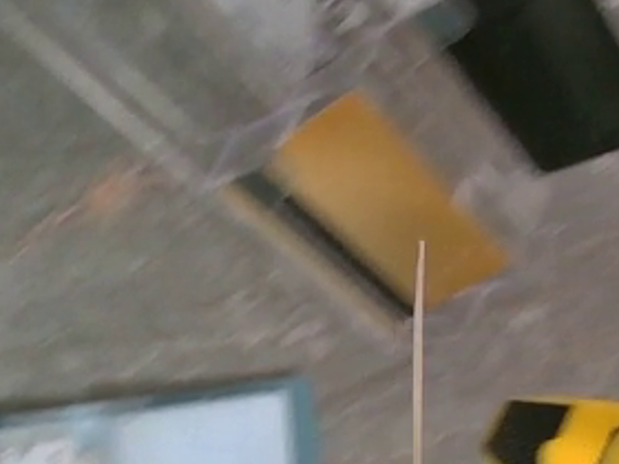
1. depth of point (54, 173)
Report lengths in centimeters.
The camera is 24.3 cm from point (54, 173).
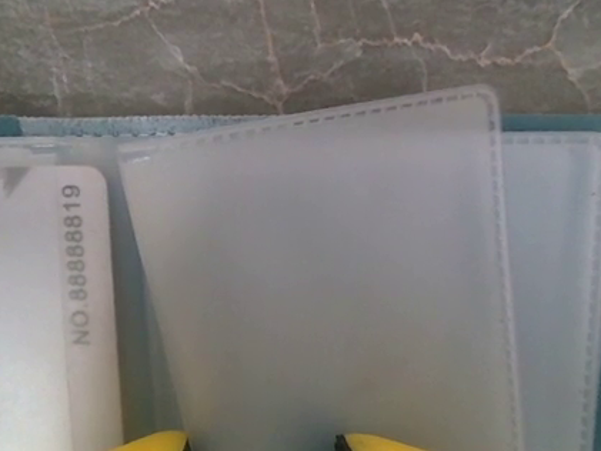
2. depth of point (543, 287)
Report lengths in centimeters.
The camera is 8.3 cm from point (543, 287).
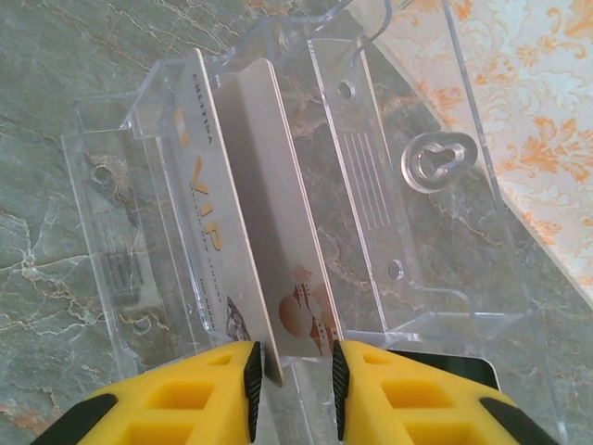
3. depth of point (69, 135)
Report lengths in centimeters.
The camera is 14.2 cm from point (69, 135).
